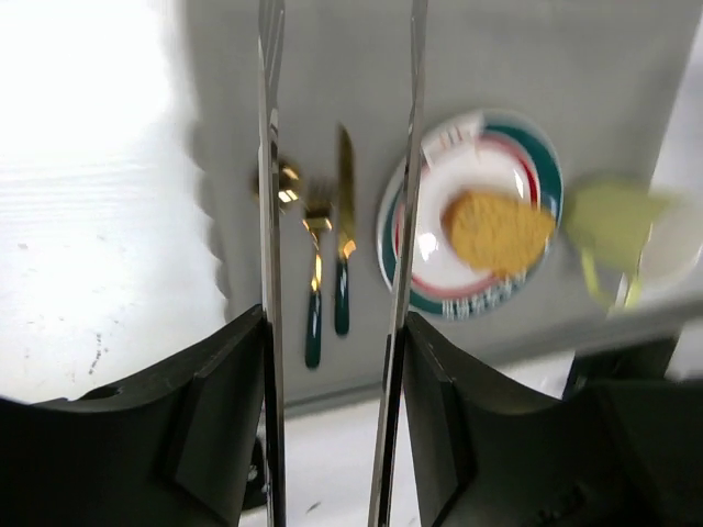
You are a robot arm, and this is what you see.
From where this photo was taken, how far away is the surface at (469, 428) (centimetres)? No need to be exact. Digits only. 6
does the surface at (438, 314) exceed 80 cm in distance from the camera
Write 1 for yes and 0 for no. 0
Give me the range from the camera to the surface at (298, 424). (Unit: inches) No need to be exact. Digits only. 18
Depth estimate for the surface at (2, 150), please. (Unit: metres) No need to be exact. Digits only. 0.28
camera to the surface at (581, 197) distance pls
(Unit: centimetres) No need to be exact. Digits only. 43
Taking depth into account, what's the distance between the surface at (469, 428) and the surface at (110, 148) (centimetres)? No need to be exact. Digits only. 32
